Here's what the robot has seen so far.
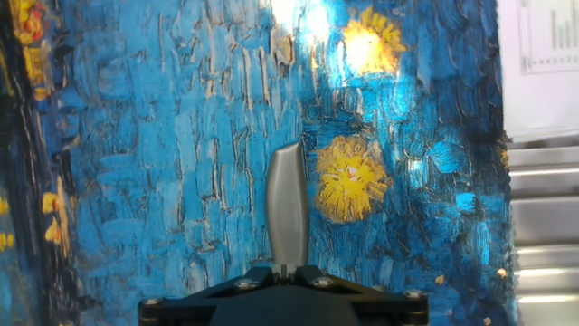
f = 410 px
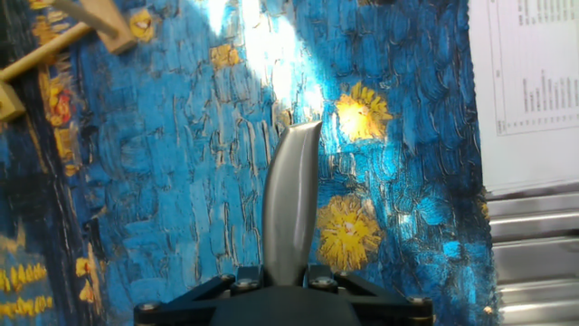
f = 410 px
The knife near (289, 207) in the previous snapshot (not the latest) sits 309mm from the camera.
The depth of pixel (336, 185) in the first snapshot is 319mm.
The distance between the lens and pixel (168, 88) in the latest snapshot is 347mm.
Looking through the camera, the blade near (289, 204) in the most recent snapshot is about 160mm away.
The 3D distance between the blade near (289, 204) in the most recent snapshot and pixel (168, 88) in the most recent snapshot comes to 227mm.
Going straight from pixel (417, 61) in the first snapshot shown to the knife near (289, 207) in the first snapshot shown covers 148mm.
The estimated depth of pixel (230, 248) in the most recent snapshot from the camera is 358mm.
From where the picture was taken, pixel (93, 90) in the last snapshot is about 347mm away.
